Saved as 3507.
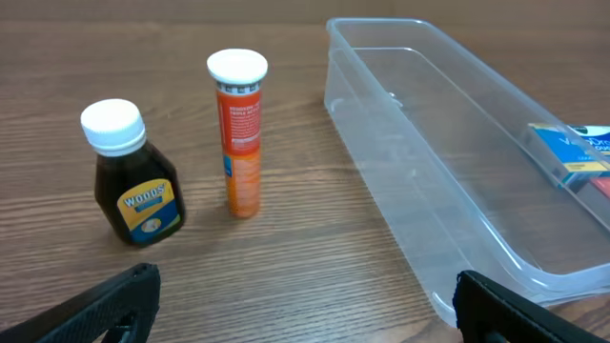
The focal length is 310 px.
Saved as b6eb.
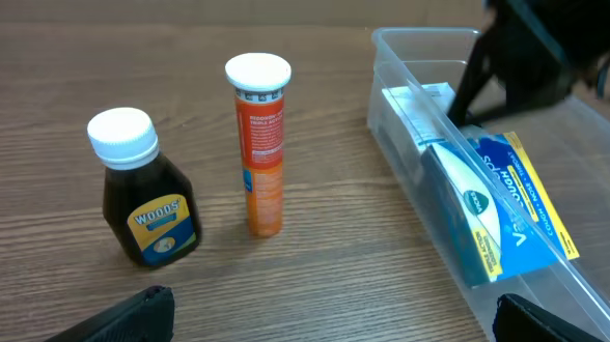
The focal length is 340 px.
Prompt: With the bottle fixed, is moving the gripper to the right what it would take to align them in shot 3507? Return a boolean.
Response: False

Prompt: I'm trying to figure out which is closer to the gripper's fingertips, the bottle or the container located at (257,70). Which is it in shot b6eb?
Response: container

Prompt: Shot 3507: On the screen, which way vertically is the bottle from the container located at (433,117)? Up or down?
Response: down

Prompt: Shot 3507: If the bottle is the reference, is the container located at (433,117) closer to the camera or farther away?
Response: farther

